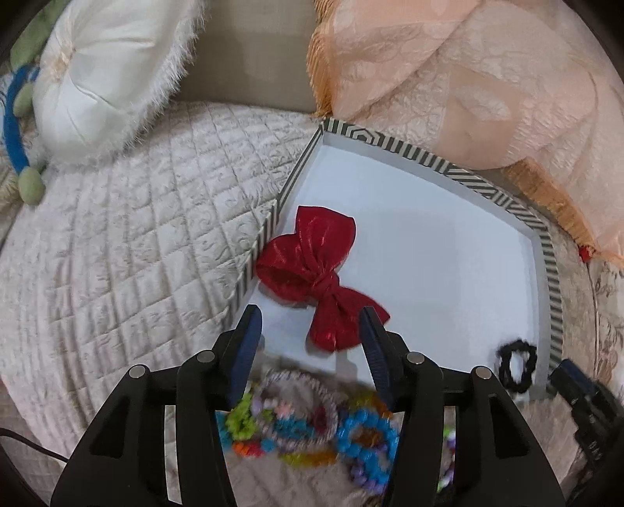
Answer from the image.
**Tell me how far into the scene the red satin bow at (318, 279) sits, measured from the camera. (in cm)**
Close to 15.9 cm.

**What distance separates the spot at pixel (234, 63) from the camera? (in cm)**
26.5 cm, roughly.

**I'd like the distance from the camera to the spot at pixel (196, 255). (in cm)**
The spot at pixel (196, 255) sits about 18.8 cm away.

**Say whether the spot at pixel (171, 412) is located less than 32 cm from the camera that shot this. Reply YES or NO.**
YES

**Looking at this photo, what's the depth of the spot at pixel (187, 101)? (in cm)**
Its depth is about 32.0 cm.

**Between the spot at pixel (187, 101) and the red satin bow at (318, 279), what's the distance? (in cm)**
The distance is about 39.4 cm.

